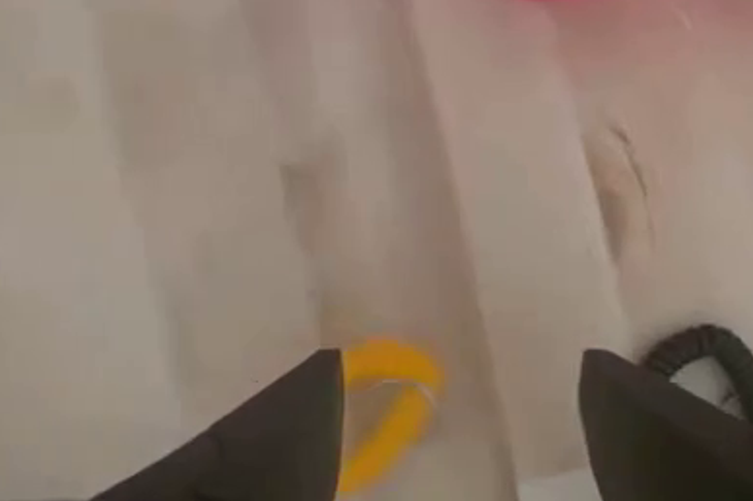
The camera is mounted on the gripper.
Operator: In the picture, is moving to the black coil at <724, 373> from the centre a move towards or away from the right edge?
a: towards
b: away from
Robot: a
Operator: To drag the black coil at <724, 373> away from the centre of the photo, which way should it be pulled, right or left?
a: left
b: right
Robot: b
